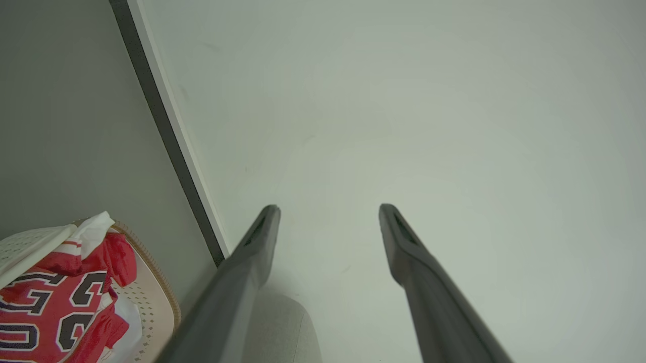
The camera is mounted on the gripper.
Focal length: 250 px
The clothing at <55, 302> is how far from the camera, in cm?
24
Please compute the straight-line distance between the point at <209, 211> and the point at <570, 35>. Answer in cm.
90
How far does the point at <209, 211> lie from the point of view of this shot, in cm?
71
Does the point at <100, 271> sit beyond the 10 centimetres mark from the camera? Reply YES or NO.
YES
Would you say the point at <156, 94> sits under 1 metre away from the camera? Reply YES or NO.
YES
